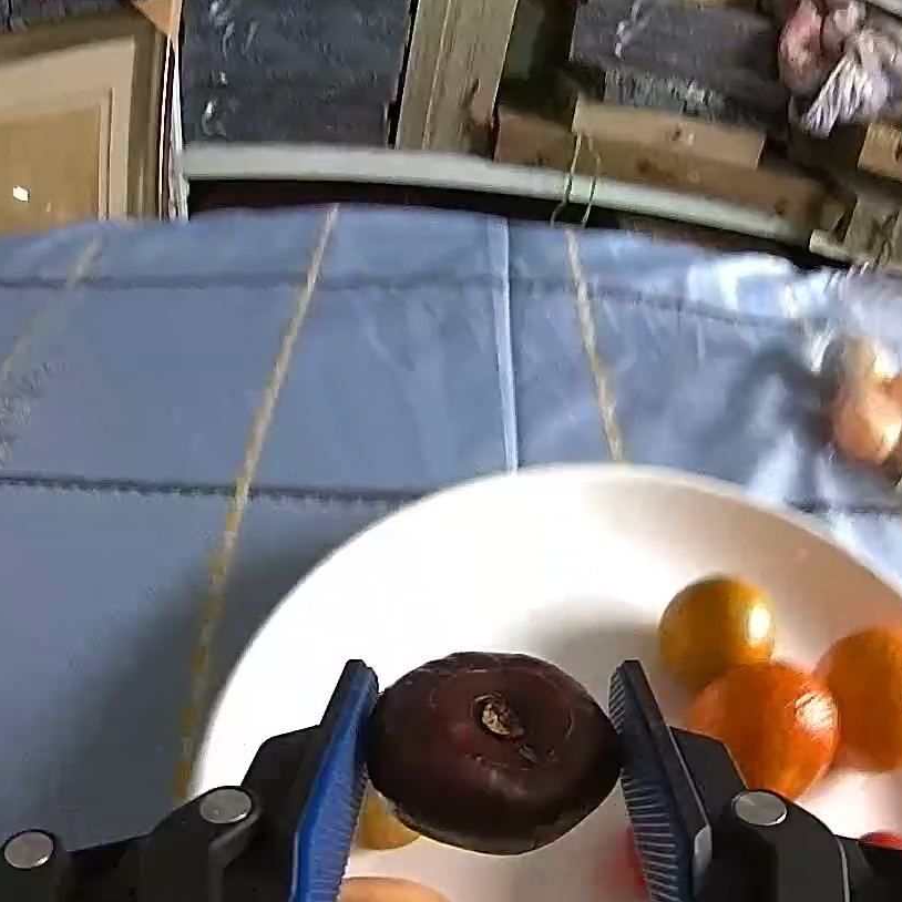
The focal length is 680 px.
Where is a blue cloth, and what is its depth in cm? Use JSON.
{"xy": [137, 439], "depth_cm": 26.7}
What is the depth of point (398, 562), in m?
0.205
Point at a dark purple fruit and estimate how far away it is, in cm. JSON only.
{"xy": [492, 754], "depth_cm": 10.1}
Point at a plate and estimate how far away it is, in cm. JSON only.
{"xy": [492, 526], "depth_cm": 22.3}
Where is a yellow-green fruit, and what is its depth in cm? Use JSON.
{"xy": [717, 631], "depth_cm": 19.6}
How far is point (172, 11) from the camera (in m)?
0.771
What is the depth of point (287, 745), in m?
0.094
